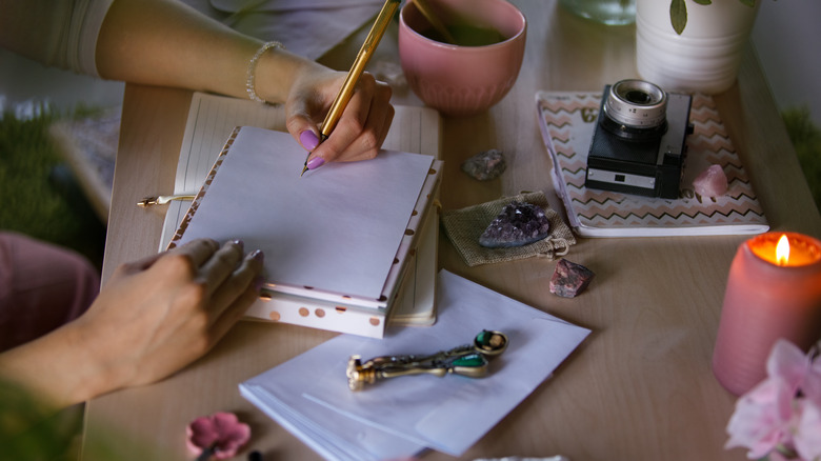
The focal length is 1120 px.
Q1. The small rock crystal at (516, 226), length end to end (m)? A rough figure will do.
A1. 0.05 m or so.

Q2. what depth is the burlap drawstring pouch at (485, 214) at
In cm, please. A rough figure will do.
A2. Approximately 88 cm.

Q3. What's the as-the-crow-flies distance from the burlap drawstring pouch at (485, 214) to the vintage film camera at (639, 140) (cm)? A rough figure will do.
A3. 13 cm

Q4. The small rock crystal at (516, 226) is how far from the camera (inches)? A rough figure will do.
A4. 33 in or so.

